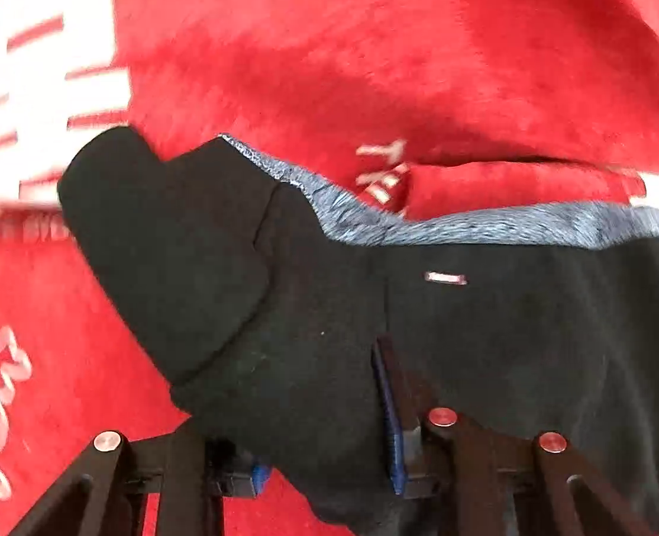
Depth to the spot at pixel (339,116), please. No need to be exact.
22 centimeters
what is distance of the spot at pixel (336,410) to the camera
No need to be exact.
8 centimeters
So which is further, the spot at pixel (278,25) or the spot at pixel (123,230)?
The spot at pixel (278,25)
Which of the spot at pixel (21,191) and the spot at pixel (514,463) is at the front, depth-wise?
The spot at pixel (514,463)
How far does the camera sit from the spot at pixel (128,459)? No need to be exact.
6 centimeters
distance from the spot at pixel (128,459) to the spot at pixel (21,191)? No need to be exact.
27 centimeters
